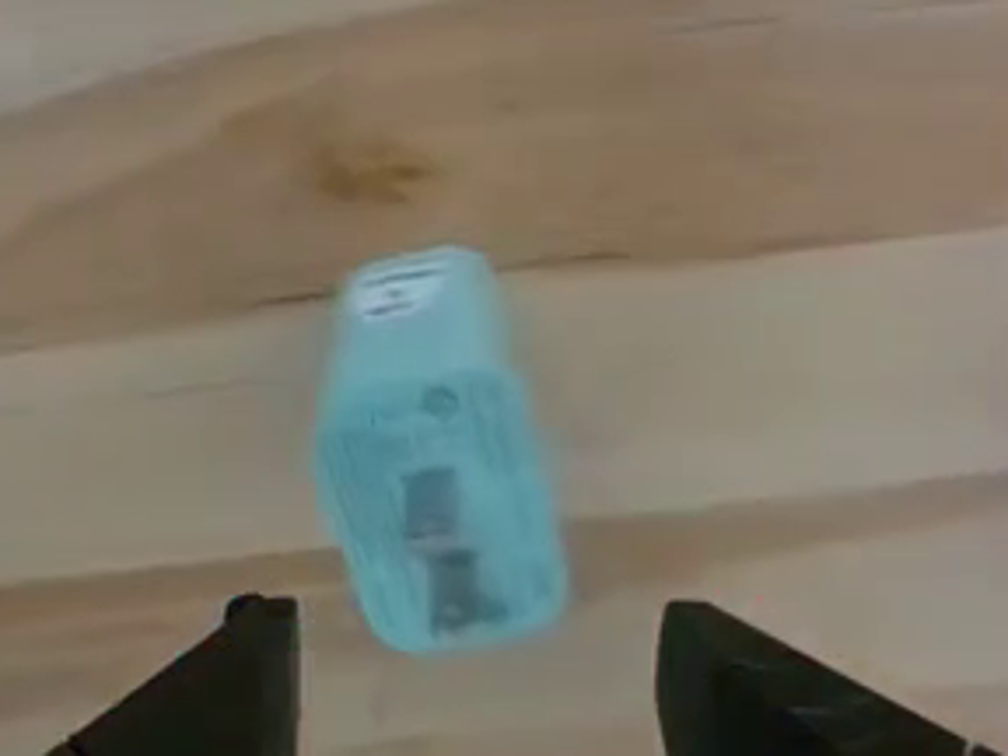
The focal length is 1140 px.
The light teal charger block at x=428, y=446 is approximately 3 centimetres in width.
End to end, the light teal charger block at x=428, y=446 spans about 6 centimetres.
